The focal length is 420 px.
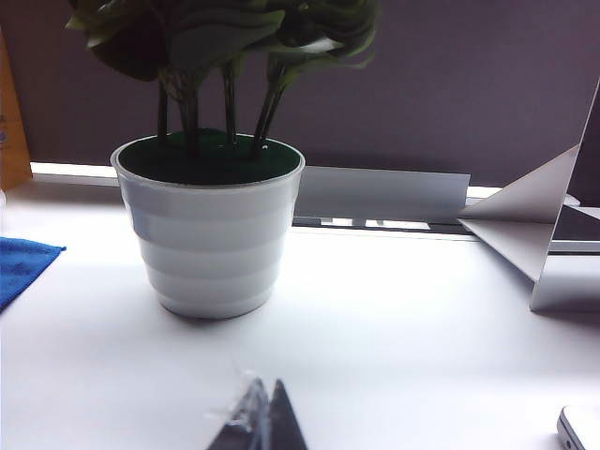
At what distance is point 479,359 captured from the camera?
352 mm

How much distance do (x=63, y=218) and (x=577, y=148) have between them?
567mm

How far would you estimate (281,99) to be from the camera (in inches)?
24.31

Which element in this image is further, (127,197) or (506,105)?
(506,105)

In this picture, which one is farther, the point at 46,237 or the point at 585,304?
the point at 46,237

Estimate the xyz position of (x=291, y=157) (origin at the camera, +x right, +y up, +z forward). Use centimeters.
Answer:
(-1.5, 6.2, 38.7)

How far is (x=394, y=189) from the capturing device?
63.2 cm

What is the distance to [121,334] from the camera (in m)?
0.354

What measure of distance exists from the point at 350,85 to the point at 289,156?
0.268 m

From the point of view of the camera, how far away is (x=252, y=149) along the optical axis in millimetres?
376

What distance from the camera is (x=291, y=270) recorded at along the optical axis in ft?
1.512

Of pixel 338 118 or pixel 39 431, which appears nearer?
pixel 39 431

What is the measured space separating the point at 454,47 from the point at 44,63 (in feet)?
1.870

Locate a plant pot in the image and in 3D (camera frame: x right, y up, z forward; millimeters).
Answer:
(208, 234), at (-76, -7, 323)

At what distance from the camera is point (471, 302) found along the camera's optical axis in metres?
0.427

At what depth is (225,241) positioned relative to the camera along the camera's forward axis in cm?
32.9

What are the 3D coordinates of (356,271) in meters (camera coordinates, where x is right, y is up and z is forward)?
(0.054, -0.050, 0.467)

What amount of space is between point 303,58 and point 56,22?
0.472 meters
